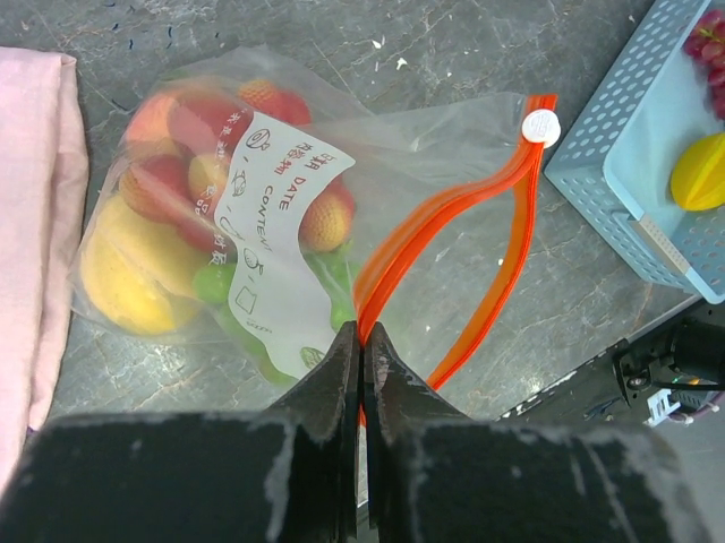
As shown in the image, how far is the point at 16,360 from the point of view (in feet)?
0.930

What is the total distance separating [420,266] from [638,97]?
0.231 m

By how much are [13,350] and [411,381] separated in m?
0.306

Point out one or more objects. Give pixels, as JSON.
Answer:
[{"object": "zipper", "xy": [391, 258]}]

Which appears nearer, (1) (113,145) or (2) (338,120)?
(1) (113,145)

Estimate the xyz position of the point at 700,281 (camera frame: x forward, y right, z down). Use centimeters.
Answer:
(40.3, 30.5, 1.0)

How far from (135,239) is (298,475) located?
0.829 feet

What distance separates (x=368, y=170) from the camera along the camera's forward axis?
0.374 m

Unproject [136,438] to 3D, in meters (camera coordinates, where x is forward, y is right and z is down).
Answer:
(0.032, -0.017, 0.012)

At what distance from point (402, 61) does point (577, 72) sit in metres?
0.189

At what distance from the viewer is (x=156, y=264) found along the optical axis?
256mm

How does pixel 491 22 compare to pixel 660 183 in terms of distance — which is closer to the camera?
pixel 491 22

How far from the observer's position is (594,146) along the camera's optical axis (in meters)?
0.377

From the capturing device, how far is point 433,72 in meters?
0.380

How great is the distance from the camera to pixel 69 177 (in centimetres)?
29.0

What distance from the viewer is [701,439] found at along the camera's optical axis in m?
0.563

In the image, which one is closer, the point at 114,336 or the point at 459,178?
the point at 114,336

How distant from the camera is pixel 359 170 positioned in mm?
370
